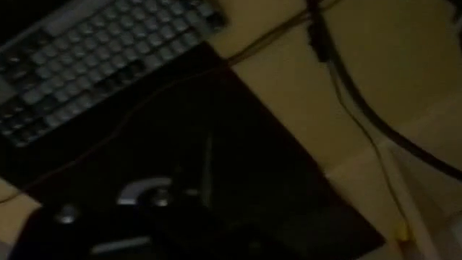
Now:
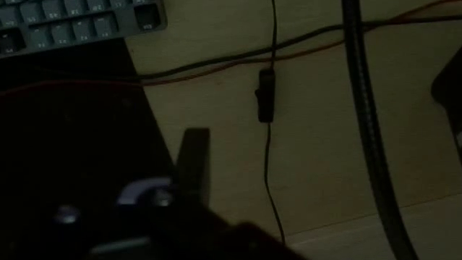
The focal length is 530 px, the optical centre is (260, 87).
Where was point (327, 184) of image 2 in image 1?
[390, 90]
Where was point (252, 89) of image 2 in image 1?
[306, 42]
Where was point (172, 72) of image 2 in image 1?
[245, 50]
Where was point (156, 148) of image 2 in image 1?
[254, 105]
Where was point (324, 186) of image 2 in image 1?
[387, 92]
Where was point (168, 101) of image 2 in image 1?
[251, 70]
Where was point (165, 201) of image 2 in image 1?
on the gripper
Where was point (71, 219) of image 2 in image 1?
on the gripper
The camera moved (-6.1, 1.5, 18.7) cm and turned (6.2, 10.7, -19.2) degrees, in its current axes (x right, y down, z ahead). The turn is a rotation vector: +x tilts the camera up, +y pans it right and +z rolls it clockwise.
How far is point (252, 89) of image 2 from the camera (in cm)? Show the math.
Same point in image 1: (306, 42)
Lens distortion: small
Corrected for the turn = (306, 42) rotated by (-6.2, -10.7, 19.2) degrees = (211, 100)
Disparity in x = 211 - 252 = -41 px
Pixels from centre = 211 - 260 = -49 px
Depth = (focal length * move right - pixels from centre * move ahead) / disparity = (530 * (-6.1) - (-49) * 18.7) / (-41) = (-3233 - (-916.3)) / (-41) = -2316.7 / (-41) = 56.5 cm
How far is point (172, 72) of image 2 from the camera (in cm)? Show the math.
Same point in image 1: (245, 50)
Lens distortion: small
Corrected for the turn = (245, 50) rotated by (-6.2, -10.7, 19.2) degrees = (150, 87)
Disparity in x = 150 - 172 = -22 px
Pixels from centre = 150 - 260 = -110 px
Depth = (focal length * move right - pixels from centre * move ahead) / disparity = (530 * (-6.1) - (-110) * 18.7) / (-22) = (-3233 - (-2057)) / (-22) = -1176 / (-22) = 53.5 cm
